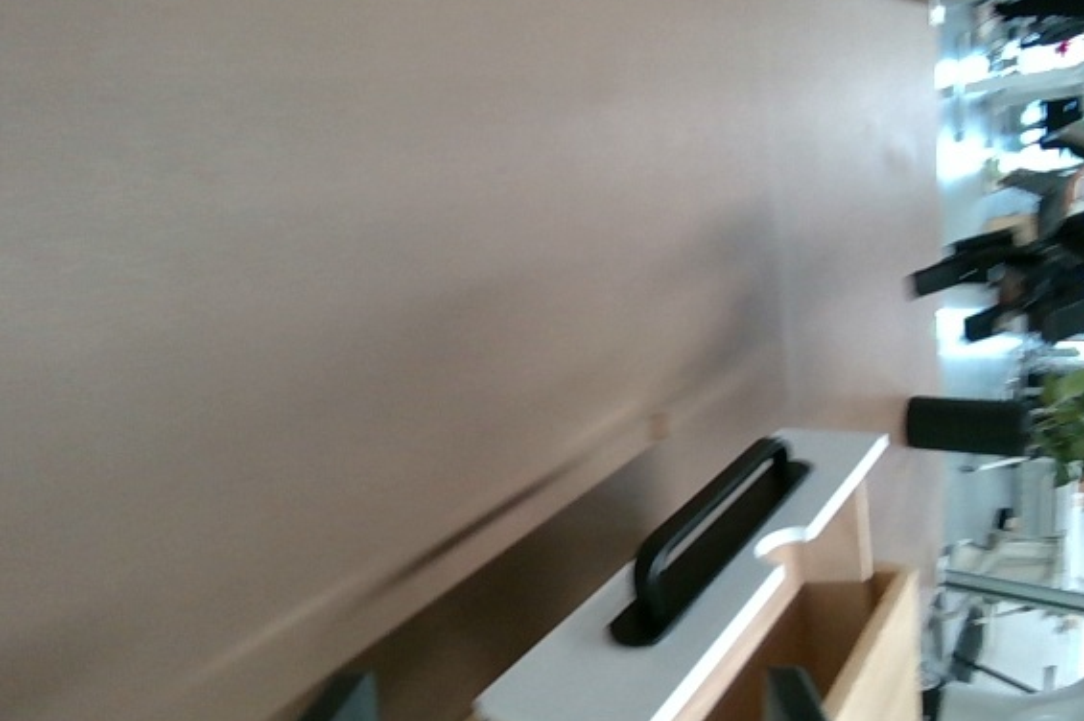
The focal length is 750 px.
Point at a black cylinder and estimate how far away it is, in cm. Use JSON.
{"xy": [948, 424], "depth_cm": 125.4}
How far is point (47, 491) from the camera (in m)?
0.278
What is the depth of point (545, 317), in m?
0.508
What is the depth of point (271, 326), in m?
0.348
